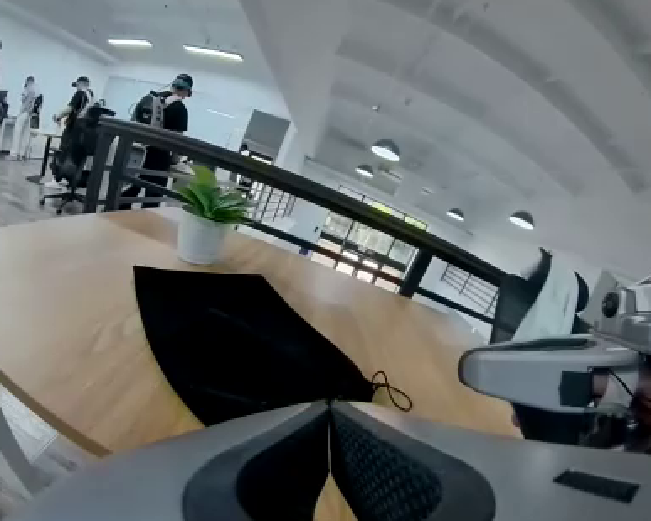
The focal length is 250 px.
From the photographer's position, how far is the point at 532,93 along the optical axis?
274.2 cm

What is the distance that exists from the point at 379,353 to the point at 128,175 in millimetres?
1252

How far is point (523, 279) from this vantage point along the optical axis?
2.631 ft

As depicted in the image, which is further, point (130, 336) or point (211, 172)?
point (211, 172)

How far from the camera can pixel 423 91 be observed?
3938mm

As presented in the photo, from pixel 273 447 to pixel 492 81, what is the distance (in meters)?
4.734

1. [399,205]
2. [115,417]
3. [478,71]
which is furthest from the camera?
[399,205]

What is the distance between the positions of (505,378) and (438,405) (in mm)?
280

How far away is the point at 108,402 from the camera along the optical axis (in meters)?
0.153

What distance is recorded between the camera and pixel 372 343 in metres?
0.459

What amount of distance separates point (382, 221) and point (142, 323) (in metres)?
0.876

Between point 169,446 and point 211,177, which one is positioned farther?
point 211,177

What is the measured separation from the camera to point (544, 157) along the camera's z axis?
378.6cm

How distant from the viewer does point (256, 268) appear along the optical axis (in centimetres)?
59.4

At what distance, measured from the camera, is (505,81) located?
2.846 metres

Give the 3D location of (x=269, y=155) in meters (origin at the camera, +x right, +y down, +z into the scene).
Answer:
(-1.195, -2.292, 5.281)

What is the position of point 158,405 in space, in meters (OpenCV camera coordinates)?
(-0.145, 0.124, 0.176)

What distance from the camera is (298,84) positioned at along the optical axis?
3335 millimetres

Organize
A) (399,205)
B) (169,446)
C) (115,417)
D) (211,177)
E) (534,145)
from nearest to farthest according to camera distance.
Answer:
(169,446)
(115,417)
(211,177)
(534,145)
(399,205)

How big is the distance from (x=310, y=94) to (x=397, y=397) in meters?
4.750

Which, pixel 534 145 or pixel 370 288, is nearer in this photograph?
pixel 370 288

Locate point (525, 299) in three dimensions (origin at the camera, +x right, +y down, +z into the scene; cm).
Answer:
(74.5, 13.6, 79.5)

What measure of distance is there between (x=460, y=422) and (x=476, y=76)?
15.088ft
